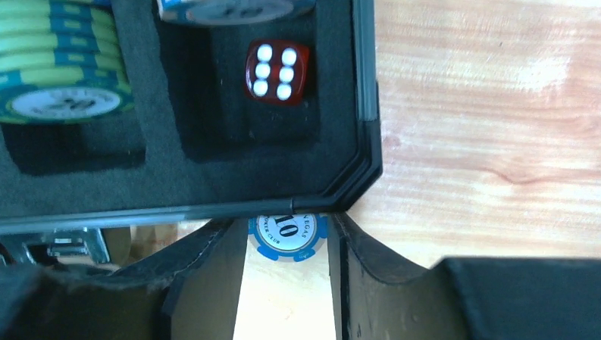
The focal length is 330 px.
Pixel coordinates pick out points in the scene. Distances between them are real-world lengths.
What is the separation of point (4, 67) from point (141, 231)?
0.10 m

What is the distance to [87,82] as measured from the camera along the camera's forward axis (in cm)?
8.2

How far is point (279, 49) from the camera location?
0.296 feet

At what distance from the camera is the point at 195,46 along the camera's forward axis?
0.324ft

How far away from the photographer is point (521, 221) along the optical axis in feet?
0.49

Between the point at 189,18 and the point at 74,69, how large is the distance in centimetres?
3.0

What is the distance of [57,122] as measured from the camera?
0.10m

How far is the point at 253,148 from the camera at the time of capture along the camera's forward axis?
10.3cm

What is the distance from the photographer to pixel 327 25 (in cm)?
8.3

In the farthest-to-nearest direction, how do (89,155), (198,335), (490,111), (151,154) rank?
(490,111) → (89,155) → (151,154) → (198,335)

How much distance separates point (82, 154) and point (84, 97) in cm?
3.2

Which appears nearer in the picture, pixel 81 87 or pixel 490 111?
pixel 81 87

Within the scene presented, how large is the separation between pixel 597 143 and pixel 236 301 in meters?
0.16

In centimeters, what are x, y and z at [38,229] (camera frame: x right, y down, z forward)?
(-8.3, 1.9, 10.2)

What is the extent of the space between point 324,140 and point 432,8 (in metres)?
0.08

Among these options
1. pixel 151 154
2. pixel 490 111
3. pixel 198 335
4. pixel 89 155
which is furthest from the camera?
pixel 490 111

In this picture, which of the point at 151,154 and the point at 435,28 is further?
the point at 435,28

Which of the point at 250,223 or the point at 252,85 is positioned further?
the point at 250,223

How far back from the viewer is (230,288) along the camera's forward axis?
100mm

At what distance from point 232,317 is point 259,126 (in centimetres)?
6.4

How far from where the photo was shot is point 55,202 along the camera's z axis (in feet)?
0.32

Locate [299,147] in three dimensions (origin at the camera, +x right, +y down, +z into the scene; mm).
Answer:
(0, -7, 97)

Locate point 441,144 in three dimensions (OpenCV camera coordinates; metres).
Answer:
(0.062, -0.011, 0.141)
